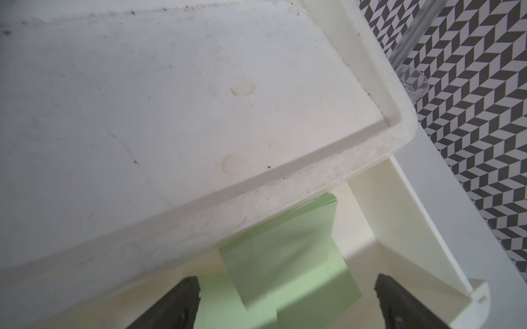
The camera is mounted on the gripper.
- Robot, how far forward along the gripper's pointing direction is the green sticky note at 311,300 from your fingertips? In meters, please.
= 0.039
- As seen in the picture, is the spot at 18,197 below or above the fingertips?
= above
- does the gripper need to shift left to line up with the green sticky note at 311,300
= no
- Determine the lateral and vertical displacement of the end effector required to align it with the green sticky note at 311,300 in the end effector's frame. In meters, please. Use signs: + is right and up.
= (0.033, -0.086)
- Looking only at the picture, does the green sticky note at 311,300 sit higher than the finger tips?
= no
